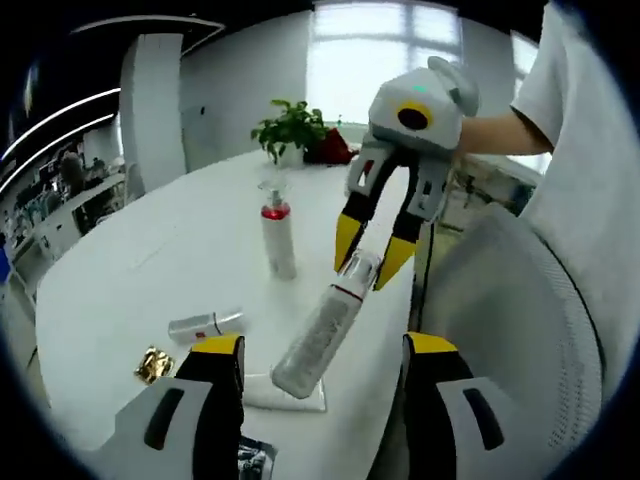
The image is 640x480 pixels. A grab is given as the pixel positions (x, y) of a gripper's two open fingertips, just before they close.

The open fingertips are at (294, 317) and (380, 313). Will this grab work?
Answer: Yes

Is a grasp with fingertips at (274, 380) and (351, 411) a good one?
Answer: No

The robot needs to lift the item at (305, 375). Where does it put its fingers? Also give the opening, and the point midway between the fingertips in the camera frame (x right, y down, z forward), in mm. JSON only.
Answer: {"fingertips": [[304, 315], [364, 338]], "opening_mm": 52, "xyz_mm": [7, 67, 154]}

